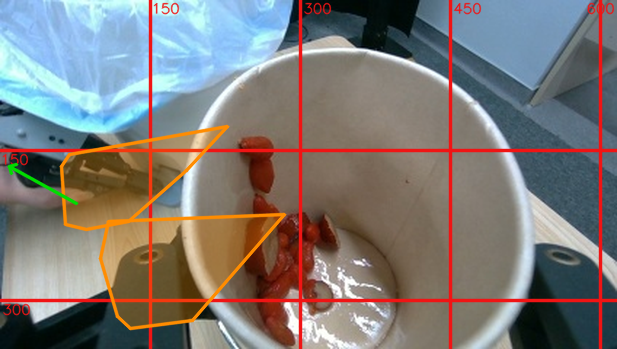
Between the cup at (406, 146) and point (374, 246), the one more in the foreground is the cup at (406, 146).
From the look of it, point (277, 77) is 0.091 meters from the camera.
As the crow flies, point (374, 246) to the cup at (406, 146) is 0.074 meters.
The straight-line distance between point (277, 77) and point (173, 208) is 0.355 meters.
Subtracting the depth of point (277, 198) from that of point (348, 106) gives -0.029 meters.
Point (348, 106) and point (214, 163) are 0.053 meters apart.
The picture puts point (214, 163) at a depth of 0.077 meters.
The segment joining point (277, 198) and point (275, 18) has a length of 0.240 meters.
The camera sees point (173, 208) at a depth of 0.399 meters.
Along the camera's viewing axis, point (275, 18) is 0.311 meters out.
